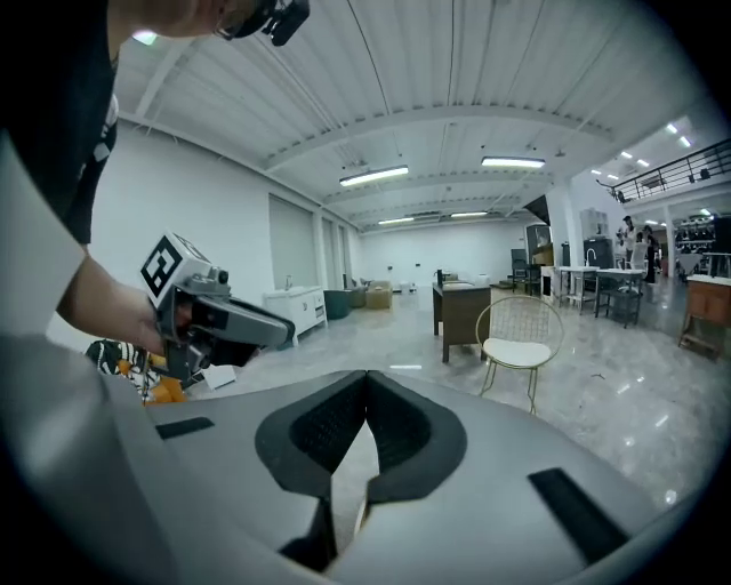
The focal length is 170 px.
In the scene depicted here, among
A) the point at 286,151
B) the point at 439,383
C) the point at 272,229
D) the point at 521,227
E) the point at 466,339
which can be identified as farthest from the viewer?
the point at 521,227

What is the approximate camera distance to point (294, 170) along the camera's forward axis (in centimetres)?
273.5

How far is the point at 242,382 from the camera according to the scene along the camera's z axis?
150.9cm

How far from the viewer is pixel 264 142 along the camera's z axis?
1.822 m

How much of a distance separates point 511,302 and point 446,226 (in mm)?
3011

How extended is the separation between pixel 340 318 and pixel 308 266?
1477 millimetres

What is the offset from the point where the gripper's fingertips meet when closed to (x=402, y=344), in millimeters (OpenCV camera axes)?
(502, 722, 2160)

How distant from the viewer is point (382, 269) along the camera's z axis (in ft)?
18.732

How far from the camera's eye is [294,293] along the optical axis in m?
2.543

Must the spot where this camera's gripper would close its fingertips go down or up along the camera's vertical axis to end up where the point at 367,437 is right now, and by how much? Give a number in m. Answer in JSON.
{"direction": "down", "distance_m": 0.897}

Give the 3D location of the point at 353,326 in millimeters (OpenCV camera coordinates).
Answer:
(-249, 748, 3299)

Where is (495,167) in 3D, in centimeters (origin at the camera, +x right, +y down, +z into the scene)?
(269.0, -251.7, 267.5)

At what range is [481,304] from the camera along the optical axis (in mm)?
1495

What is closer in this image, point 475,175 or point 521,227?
point 475,175

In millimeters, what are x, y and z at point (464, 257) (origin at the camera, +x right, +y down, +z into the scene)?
(3193, -982, 5158)

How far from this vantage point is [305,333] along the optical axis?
3.127 m

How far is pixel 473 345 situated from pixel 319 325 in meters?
2.882

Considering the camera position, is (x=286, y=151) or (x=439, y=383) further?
(x=286, y=151)

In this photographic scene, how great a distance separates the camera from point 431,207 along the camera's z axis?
4854 mm

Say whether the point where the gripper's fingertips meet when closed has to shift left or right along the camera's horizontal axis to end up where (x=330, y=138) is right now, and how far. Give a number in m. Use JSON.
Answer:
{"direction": "left", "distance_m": 0.478}

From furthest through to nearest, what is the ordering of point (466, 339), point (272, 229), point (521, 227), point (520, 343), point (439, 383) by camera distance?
point (521, 227) → point (272, 229) → point (466, 339) → point (439, 383) → point (520, 343)

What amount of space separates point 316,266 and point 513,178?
521.2 cm

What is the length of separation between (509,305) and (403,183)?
360.6 cm

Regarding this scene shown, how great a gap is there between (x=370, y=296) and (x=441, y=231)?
123.12 inches

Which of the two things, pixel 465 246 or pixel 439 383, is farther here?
pixel 465 246

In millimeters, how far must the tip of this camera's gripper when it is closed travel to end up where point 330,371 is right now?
1907

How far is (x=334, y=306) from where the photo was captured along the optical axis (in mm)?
3808
